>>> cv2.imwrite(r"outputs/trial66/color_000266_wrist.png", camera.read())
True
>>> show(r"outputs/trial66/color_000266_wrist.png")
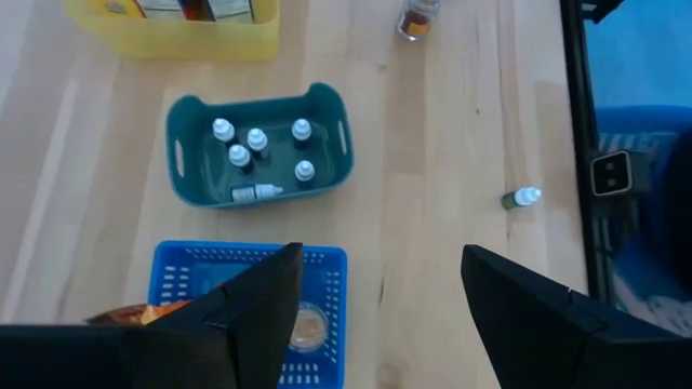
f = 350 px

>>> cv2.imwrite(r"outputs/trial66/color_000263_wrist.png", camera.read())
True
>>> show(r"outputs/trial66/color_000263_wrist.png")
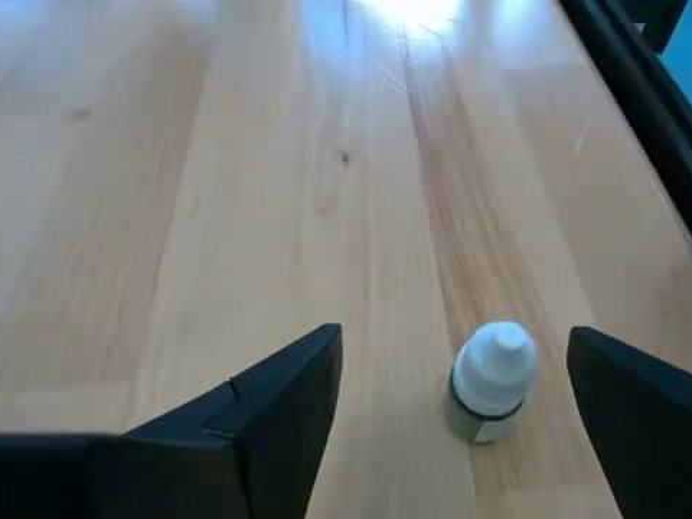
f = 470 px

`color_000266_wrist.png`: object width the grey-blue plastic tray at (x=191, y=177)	9.7 centimetres
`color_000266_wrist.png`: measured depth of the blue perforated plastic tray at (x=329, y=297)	31.8 centimetres
